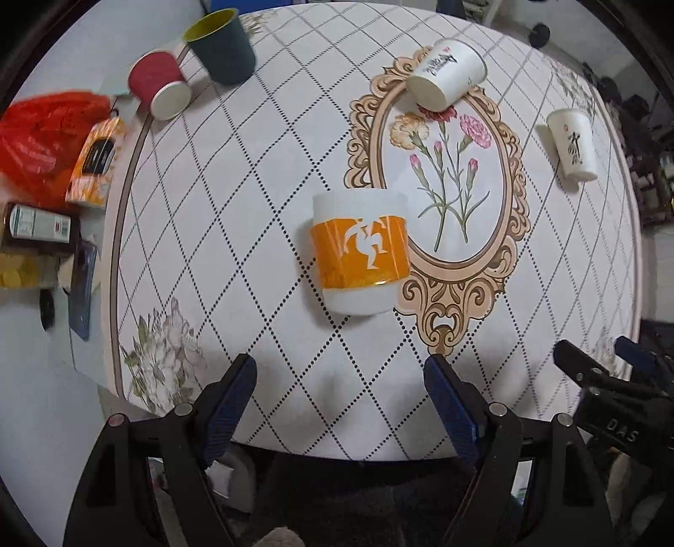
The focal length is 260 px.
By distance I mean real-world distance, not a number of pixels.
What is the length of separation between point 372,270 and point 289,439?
0.692ft

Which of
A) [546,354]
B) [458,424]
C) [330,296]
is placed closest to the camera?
[458,424]

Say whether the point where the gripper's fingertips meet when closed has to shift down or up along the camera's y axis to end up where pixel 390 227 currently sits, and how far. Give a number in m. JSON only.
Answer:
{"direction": "up", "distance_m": 0.076}

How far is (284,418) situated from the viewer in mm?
250

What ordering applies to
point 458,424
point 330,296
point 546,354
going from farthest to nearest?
point 546,354 → point 330,296 → point 458,424

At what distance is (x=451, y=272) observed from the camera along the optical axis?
248 millimetres

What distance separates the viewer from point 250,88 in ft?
0.83

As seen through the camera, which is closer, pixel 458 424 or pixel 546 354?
pixel 458 424

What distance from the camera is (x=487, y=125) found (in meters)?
0.25

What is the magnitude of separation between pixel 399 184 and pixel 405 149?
4.5 centimetres

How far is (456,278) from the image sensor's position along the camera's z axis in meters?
0.25

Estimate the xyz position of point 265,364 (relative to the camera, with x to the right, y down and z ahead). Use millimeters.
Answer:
(-77, 83, 252)

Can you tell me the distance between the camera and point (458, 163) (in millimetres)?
247

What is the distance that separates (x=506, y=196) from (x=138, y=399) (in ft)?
1.80

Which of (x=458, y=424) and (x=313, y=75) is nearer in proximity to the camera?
(x=458, y=424)

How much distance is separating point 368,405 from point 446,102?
0.34 meters

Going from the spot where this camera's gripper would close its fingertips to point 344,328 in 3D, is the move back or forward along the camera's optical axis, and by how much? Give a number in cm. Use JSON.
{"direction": "forward", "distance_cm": 12.0}

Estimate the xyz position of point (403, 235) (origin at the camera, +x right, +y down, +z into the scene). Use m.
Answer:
(0.049, -0.038, 0.193)

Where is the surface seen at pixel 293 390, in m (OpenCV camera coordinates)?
(-0.048, 0.111, 0.250)

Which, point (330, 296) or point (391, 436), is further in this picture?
point (391, 436)

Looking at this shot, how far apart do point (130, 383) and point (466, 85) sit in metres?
0.58

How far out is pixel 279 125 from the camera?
9.99 inches

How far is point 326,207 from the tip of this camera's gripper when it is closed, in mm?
105

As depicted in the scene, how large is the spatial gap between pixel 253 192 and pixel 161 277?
0.15 meters

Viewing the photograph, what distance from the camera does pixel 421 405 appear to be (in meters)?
0.25

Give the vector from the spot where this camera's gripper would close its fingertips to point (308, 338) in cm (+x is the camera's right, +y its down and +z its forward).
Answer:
(-3.1, 1.9, 12.0)

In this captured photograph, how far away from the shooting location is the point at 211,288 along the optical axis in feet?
0.83
